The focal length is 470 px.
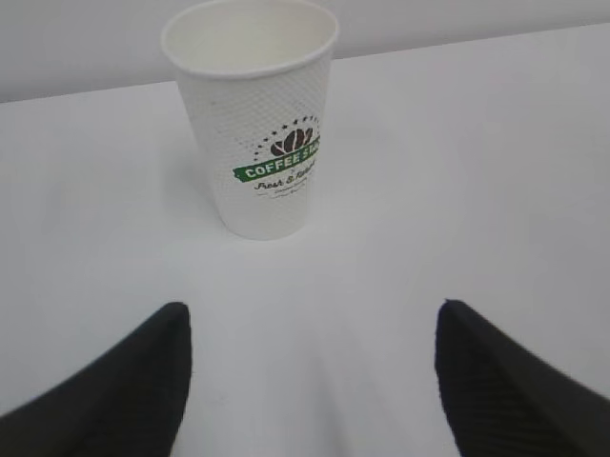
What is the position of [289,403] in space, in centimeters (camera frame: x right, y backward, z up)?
(-0.7, -21.4, -8.7)

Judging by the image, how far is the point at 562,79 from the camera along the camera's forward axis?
1.444 feet

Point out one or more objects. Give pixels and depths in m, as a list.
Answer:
- cup (257, 123): 0.219 m

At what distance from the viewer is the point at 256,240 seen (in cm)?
29.0

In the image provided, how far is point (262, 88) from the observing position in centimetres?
20.4

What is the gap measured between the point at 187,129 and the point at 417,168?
7.28 inches

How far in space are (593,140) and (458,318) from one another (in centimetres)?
33.4

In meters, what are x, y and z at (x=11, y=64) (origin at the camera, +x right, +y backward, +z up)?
(-0.253, -0.407, 0.128)

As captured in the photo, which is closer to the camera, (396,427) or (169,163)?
(396,427)

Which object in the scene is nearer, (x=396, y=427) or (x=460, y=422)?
(x=460, y=422)

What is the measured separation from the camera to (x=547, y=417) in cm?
7.0

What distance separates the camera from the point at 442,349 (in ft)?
0.37

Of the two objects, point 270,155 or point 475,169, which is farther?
point 475,169

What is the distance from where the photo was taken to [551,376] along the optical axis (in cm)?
8.0

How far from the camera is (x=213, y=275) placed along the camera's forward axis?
270mm

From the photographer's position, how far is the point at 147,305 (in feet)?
0.83

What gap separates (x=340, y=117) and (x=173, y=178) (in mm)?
148

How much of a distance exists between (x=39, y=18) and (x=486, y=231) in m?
0.39
